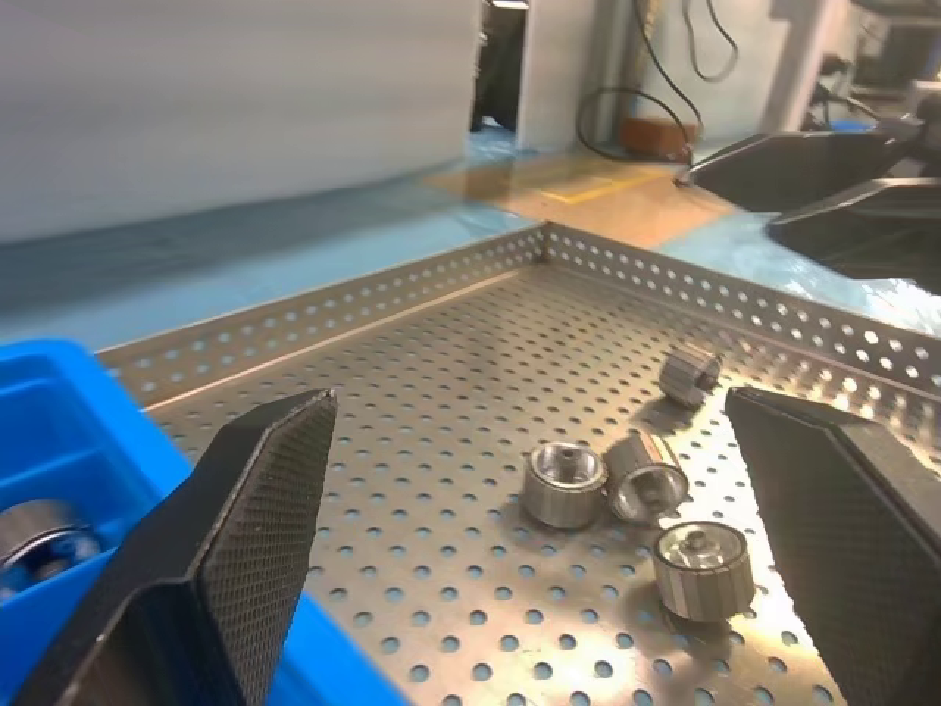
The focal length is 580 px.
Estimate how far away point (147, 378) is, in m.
0.303
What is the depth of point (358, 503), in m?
0.255
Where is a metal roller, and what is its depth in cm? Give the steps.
Location: (563, 486)
Edges: (559, 527), (569, 442)
Apparent span = √((569 − 559)² + (527 − 442)²) = 86 px
Physical span ≈ 3.8 cm
Depth = focal length × physical span ÷ apparent span = 580 × 3.8 ÷ 86 = 25.6 cm
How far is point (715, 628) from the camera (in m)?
0.212
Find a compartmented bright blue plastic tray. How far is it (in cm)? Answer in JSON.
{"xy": [112, 459], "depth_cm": 20.0}
